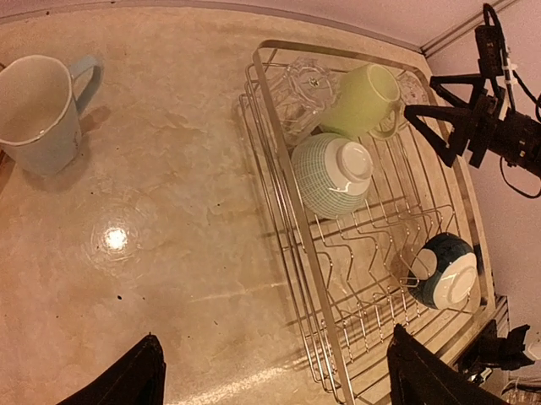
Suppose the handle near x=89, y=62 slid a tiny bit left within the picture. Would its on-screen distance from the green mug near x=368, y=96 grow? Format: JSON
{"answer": "yes"}
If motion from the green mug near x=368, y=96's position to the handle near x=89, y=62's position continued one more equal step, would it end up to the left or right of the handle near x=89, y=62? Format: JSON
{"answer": "left"}
